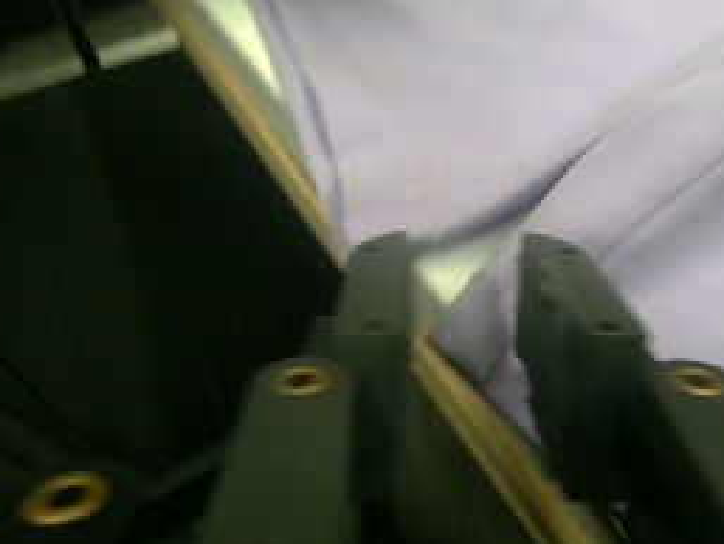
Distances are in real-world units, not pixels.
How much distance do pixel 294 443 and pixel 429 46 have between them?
0.457 feet

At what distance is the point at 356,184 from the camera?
141 millimetres

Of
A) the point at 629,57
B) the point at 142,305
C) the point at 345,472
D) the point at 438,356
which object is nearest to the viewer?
the point at 345,472

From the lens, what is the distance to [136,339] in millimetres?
273

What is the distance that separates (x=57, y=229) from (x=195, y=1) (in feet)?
0.46

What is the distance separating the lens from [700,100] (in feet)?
0.43

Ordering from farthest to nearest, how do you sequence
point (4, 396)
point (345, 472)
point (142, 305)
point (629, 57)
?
point (142, 305) > point (4, 396) > point (629, 57) > point (345, 472)

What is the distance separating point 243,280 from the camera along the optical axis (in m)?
0.30

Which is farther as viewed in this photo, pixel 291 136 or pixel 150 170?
pixel 150 170

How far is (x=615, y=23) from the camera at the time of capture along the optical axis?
17.0cm

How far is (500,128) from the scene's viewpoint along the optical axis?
0.472ft

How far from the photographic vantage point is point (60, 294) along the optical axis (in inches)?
10.63

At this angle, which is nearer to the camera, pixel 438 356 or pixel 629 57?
pixel 438 356

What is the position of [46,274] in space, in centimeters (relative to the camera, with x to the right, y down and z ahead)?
(-13.3, 0.1, 27.1)

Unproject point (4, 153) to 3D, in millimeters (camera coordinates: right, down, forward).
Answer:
(-162, -54, 292)

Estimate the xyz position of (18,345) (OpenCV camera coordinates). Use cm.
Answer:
(-13.7, 2.9, 25.8)

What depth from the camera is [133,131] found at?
309mm

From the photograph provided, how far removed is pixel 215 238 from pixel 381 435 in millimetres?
239

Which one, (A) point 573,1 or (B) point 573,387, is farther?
(A) point 573,1

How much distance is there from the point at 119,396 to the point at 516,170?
0.20 meters

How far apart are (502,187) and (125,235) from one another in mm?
210

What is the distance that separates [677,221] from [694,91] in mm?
37

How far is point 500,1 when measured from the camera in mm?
177
